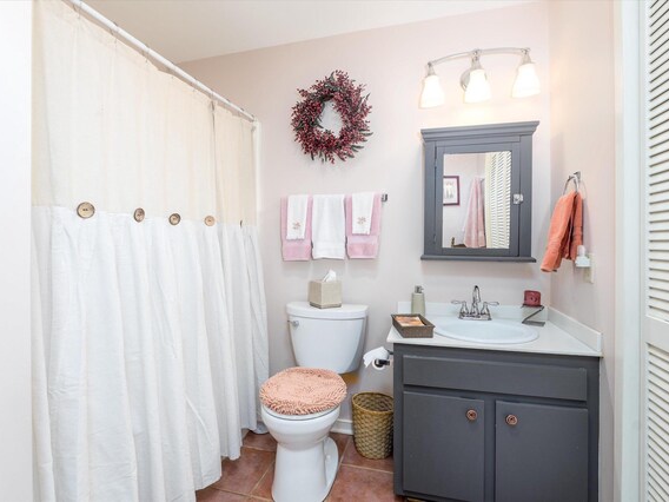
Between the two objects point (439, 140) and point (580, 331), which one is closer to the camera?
point (580, 331)

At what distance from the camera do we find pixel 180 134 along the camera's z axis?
4.90ft

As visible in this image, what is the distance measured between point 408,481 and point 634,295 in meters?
1.14

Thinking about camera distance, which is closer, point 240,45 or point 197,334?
point 197,334

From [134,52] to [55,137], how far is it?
1.64 feet

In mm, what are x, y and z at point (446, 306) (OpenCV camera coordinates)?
(626, 311, 1873)

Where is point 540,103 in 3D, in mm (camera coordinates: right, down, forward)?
(1069, -769, 1754)

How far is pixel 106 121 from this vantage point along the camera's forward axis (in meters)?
1.16

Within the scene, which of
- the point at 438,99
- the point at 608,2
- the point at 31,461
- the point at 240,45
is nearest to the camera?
the point at 31,461

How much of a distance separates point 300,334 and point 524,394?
42.9 inches

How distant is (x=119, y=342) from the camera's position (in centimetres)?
113

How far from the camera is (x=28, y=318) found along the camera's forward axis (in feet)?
2.90

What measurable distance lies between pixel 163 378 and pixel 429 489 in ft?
3.96

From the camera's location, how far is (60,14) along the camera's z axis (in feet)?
3.33

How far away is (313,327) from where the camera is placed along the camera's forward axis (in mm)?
1847

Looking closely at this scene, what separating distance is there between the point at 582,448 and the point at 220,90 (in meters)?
2.66

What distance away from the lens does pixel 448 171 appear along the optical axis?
1797 millimetres

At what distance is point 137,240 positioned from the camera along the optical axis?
48.4 inches

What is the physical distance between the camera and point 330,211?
201 centimetres

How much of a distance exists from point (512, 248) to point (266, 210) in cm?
145

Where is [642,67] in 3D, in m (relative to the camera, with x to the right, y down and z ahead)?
(0.96, -0.57, 1.05)

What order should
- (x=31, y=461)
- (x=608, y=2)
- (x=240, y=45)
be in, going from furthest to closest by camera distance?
(x=240, y=45)
(x=608, y=2)
(x=31, y=461)

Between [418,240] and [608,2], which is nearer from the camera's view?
[608,2]
